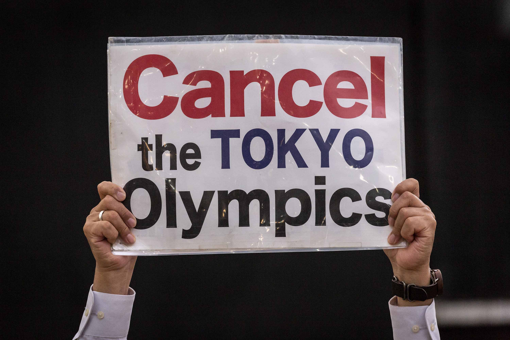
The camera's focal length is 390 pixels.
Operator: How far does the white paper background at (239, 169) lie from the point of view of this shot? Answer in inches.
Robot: 22.0 inches
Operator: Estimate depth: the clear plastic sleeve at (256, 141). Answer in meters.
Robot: 0.562 meters
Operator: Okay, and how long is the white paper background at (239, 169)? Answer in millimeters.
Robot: 419 millimeters
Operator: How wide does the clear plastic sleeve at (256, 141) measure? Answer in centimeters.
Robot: 42.3 centimeters
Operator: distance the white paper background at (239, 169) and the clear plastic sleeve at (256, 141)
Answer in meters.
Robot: 0.049 meters
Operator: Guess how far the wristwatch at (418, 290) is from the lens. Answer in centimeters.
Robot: 57.1 centimeters
